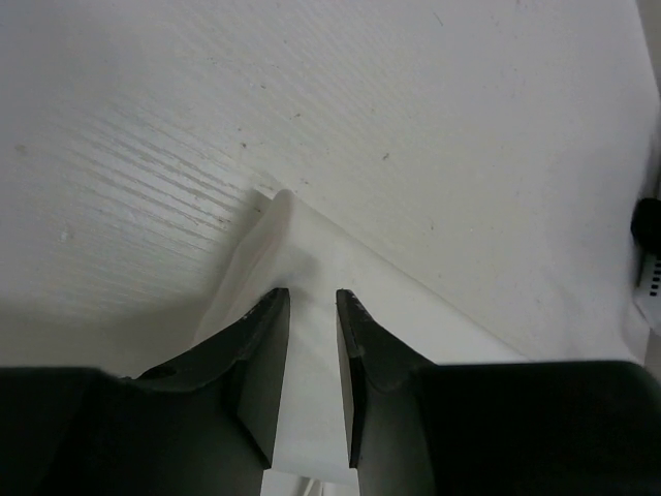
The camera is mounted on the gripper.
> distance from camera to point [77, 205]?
116 mm
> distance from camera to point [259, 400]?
98 mm
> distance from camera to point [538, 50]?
300 mm
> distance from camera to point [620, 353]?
538 mm
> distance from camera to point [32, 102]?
107 mm
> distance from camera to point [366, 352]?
86 mm
